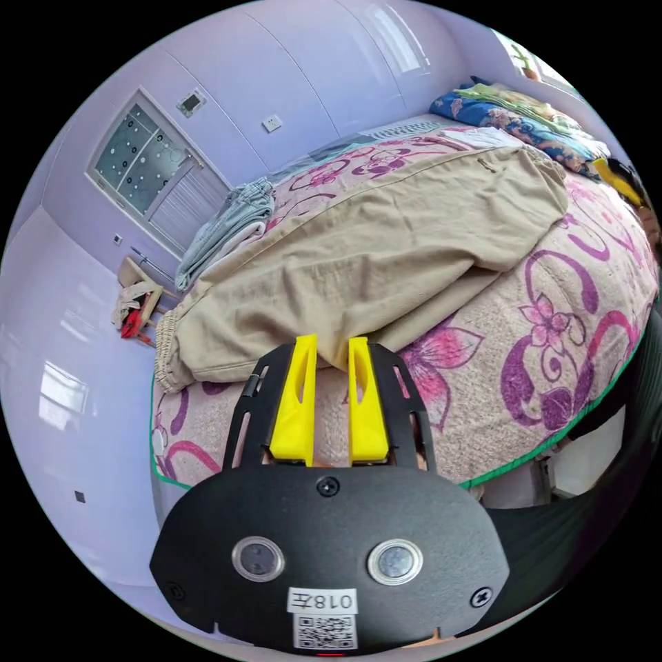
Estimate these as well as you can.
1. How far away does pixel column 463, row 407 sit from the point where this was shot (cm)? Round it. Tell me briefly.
The camera sees pixel column 463, row 407 at a depth of 16 cm.
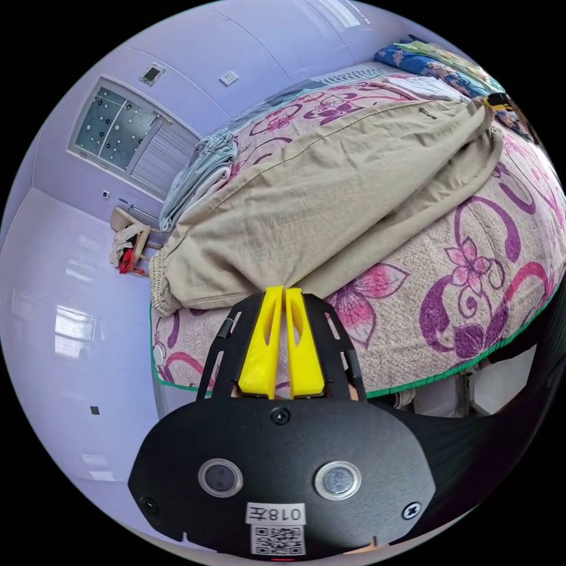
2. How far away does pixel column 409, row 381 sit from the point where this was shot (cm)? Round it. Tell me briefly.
The camera sees pixel column 409, row 381 at a depth of 17 cm.
